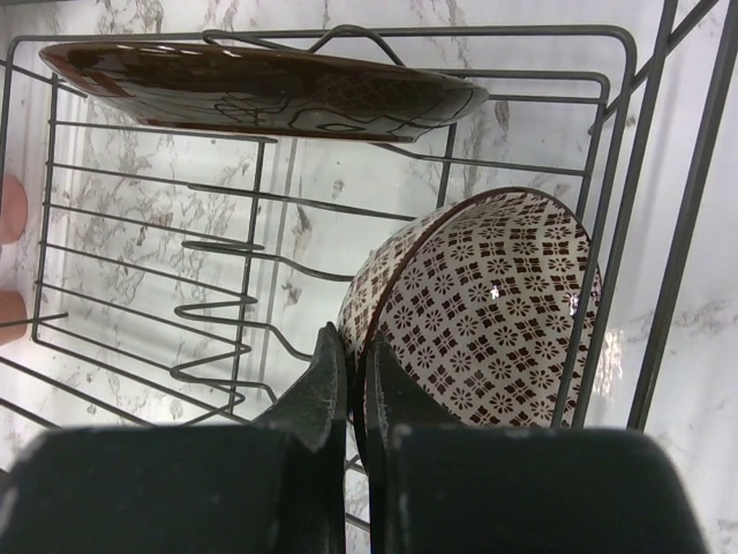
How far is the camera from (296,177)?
0.898ft

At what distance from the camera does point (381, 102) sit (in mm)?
130

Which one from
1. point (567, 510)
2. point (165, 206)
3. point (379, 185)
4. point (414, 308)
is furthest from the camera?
point (165, 206)

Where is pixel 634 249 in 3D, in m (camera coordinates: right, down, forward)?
(0.123, -0.013, 0.205)

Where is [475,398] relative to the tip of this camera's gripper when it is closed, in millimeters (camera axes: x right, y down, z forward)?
(48, 30, 41)

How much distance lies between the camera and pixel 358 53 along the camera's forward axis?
257mm

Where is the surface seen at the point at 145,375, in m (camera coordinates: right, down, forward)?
(-0.164, 0.072, 0.333)

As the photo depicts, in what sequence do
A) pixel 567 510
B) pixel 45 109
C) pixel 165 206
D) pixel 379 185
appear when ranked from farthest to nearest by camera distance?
pixel 45 109 → pixel 165 206 → pixel 379 185 → pixel 567 510

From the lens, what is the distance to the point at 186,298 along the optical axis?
1.027 ft

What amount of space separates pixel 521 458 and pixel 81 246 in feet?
1.322

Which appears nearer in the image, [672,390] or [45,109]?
[672,390]

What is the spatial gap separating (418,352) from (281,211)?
0.141m

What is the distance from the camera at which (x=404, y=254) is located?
5.01 inches

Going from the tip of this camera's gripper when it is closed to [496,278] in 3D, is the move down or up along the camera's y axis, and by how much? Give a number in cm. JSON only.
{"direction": "up", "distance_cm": 2.1}

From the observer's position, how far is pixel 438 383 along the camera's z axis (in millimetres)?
185

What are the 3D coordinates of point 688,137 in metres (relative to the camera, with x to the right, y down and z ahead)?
(0.141, -0.061, 0.195)

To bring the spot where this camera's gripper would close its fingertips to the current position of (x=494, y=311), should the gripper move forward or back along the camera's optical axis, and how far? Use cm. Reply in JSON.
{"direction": "forward", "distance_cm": 4.7}

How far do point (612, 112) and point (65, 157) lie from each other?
38.7 centimetres

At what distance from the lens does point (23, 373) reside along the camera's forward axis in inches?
15.42

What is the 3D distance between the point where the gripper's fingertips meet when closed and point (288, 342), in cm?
14.1

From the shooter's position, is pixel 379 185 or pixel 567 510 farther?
pixel 379 185

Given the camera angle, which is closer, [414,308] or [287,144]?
[414,308]

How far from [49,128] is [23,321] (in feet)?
0.536

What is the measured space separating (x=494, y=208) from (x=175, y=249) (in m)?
0.236

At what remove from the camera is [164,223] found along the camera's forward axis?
319mm

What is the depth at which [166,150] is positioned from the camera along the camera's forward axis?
315mm
